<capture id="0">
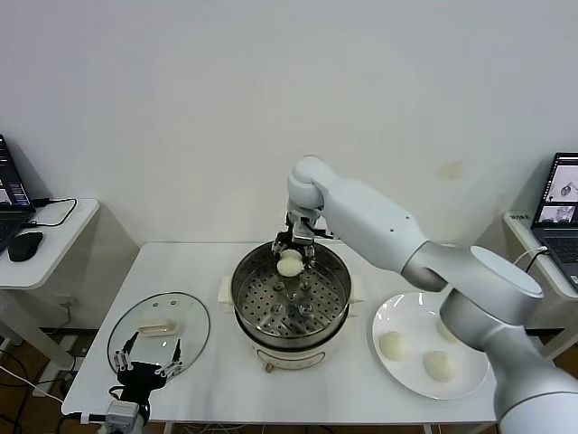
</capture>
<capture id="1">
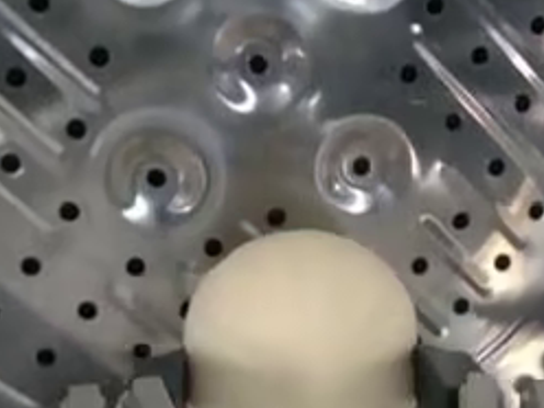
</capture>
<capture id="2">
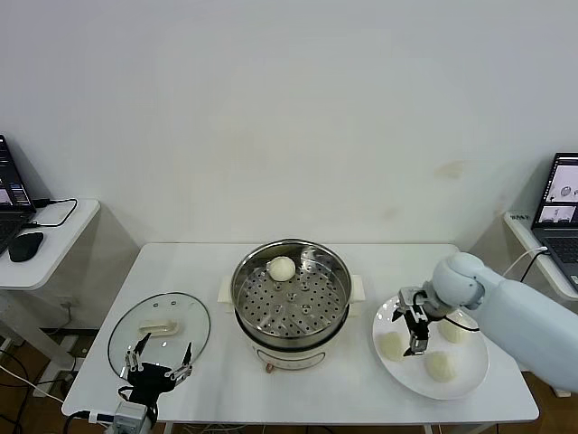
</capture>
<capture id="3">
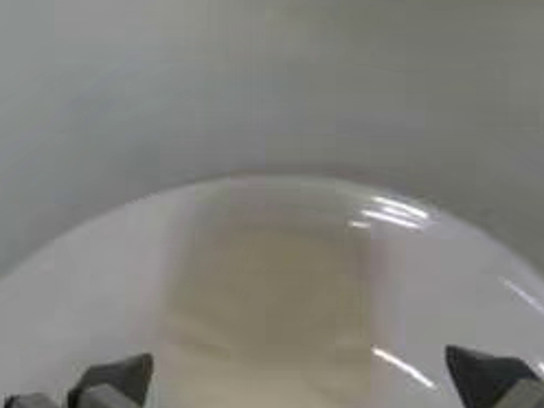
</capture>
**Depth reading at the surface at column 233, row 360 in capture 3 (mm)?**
277

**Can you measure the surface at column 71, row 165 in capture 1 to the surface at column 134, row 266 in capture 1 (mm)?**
42

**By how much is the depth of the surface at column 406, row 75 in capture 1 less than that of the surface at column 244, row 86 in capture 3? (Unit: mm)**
39

